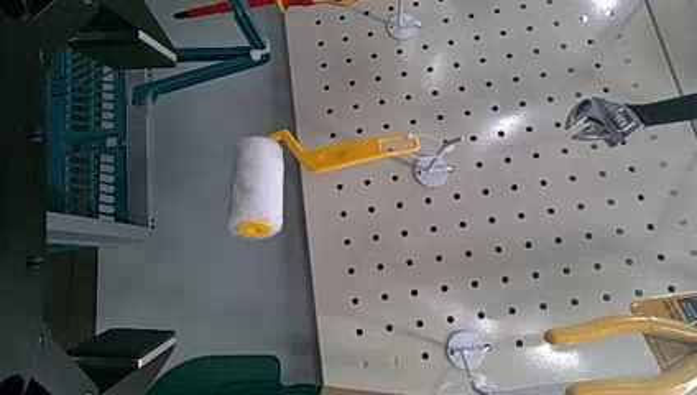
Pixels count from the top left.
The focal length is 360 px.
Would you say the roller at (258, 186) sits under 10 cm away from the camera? Nope.
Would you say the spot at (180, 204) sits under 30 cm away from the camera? Nope.
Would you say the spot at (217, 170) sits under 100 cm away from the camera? Yep.
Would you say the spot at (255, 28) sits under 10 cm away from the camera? Nope.
